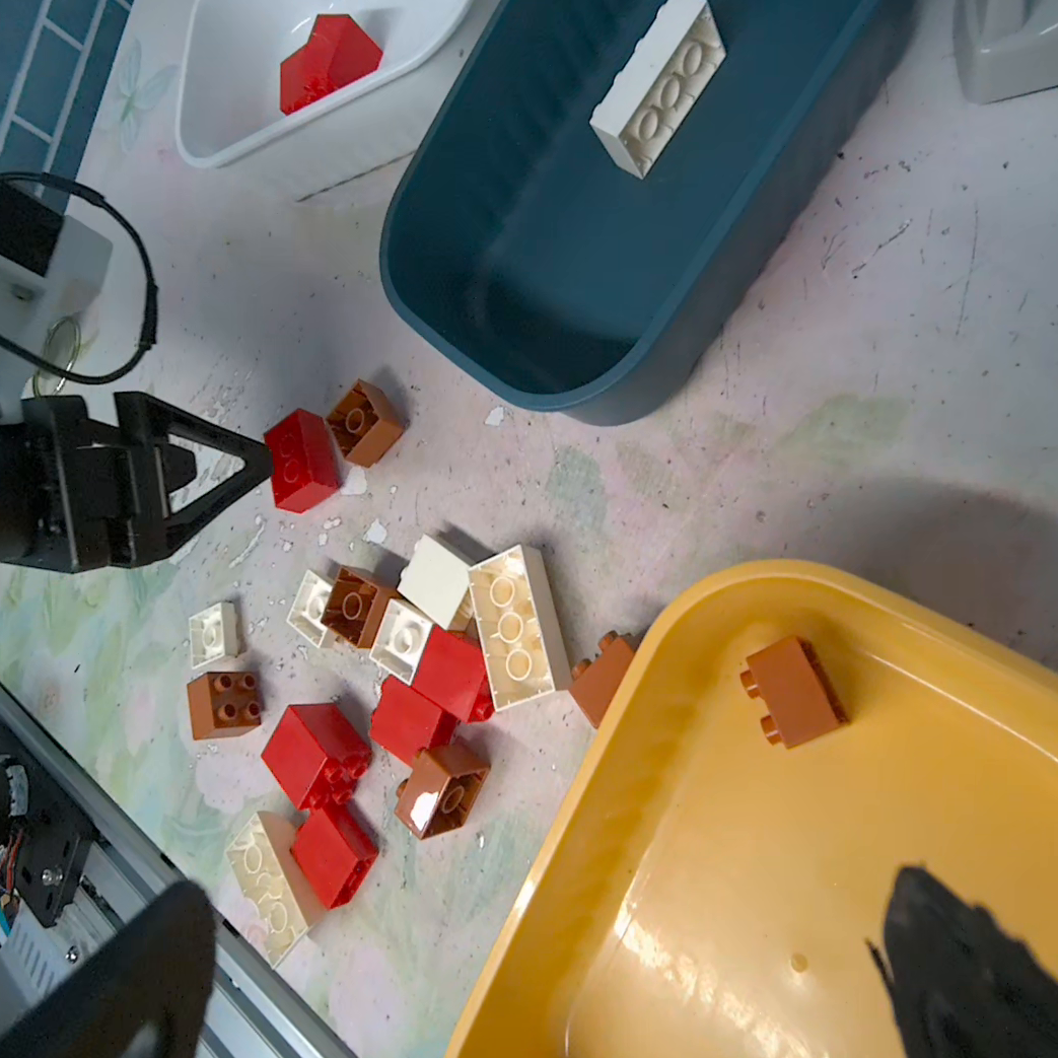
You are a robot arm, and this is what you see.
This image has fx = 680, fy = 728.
Question: Suppose the frame were flipped horizontally; would the red lego at pixel (341, 53) then be rightward of the white lego at pixel (665, 74)?
A) yes
B) no
Answer: A) yes

Question: After rotating this photo by 360 degrees, is the white lego at pixel (665, 74) to the left or right of the red lego at pixel (341, 53)?
A) right
B) left
Answer: A) right

